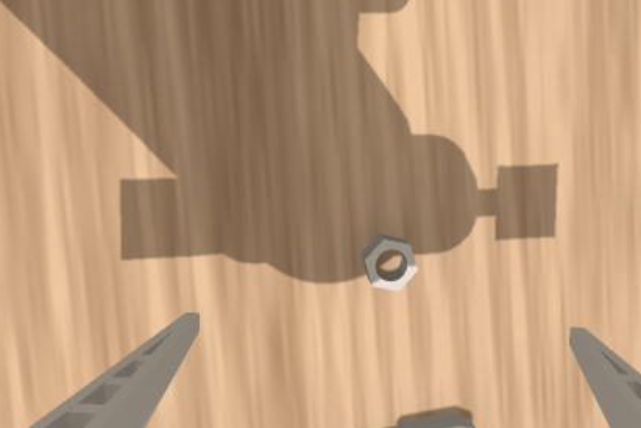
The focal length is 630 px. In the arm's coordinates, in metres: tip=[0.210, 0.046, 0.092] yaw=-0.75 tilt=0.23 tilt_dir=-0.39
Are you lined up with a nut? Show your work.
Nut: pixel (400, 274)
Where the gripper would land: (348, 265)
Offset right in the picture ≈ 0.017 m
Offset up in the picture ≈ -0.002 m
Picture right, in the arm's axes = (cos(yaw), sin(yaw)) = (cos(-0.75), sin(-0.75)) = (0.732, -0.682)
Picture up, in the arm's axes = (-sin(yaw), cos(yaw)) = (0.682, 0.732)
Move = offset right × picture right + offset up × picture up = 0.017 × (0.732, -0.682) + (-0.002) × (0.682, 0.732) = (0.011, -0.013) m
Goal = tip + move = (0.210, 0.046) + (0.011, -0.013) = (0.221, 0.033) m
Length of the move = √(0.011² + (-0.013)²) = 0.017 m
Lined up (within 0.02 m)? 0.017 < 0.02, so yes
